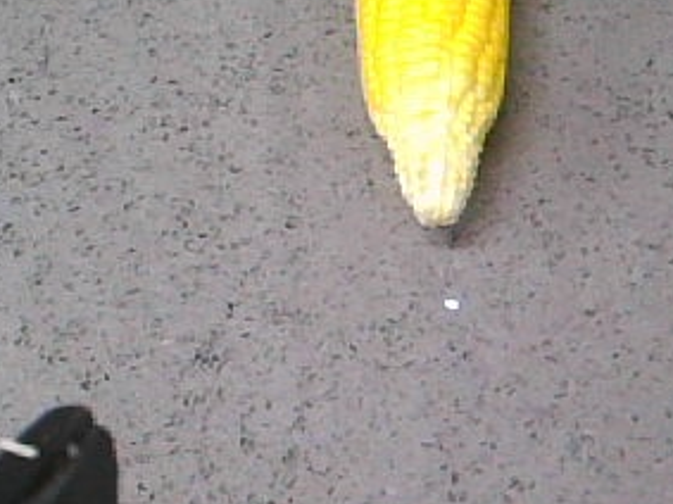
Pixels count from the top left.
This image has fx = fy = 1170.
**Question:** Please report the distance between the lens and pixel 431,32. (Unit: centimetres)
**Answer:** Pixel 431,32 sits about 31.8 centimetres away.

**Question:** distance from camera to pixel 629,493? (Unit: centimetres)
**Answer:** Around 29.3 centimetres.

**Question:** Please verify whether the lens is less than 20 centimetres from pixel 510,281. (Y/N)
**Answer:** N

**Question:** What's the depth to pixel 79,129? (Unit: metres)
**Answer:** Somewhere near 0.355 metres.

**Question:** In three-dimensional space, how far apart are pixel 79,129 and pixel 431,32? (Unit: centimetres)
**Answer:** Estimated: 11.2 centimetres.

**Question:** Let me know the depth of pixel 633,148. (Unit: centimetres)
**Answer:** It's roughly 34.8 centimetres from the lens.

